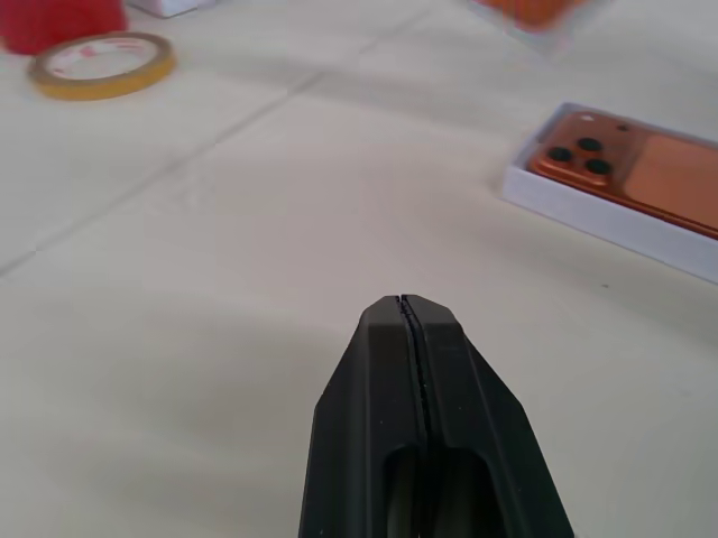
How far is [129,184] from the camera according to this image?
0.852 feet

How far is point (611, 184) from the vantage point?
0.215 meters

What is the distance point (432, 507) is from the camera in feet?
0.205

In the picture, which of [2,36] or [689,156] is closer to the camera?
[689,156]

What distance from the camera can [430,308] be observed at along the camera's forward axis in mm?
84

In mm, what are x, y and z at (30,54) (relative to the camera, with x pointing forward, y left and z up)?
(379, 286, 189)

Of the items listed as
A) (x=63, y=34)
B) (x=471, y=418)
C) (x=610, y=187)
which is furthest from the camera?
(x=63, y=34)

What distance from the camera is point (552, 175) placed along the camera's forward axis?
222 mm

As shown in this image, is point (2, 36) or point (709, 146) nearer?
point (709, 146)

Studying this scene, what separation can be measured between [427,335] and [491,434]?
20 millimetres

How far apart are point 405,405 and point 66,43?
43.3 cm

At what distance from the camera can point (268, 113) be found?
31.4 centimetres

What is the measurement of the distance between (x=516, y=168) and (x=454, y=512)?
203mm

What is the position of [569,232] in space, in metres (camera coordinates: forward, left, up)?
(0.231, -0.110, 0.020)

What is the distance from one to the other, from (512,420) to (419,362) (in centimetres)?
1.6

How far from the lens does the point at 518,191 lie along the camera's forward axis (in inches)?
9.33

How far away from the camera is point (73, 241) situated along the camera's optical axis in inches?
8.95

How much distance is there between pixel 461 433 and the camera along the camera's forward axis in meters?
0.059

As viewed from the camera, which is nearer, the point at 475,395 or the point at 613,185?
the point at 475,395

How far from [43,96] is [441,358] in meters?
0.395

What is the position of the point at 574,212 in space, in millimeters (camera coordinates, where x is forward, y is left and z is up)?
(225, -110, 30)

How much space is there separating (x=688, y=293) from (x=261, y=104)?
28.8 centimetres

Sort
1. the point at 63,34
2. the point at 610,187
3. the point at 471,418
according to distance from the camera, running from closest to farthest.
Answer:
the point at 471,418 → the point at 610,187 → the point at 63,34
